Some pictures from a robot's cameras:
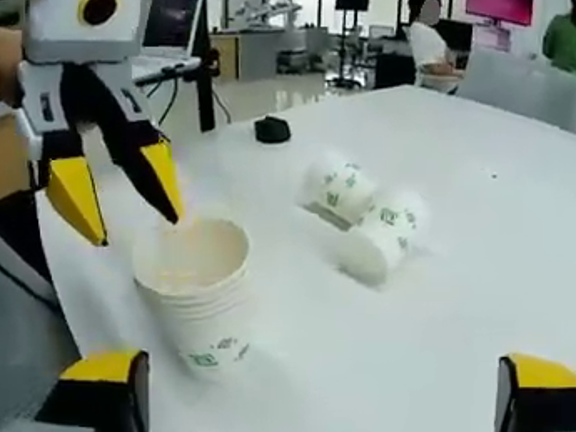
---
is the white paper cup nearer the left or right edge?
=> right
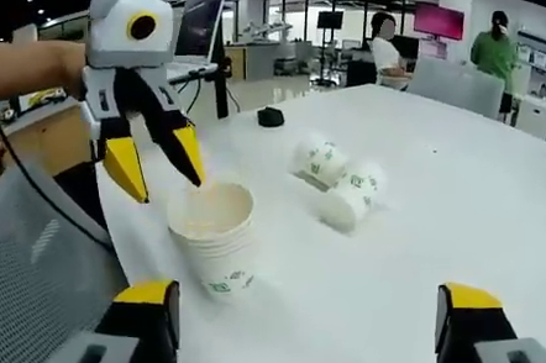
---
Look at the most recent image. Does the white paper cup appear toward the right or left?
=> right
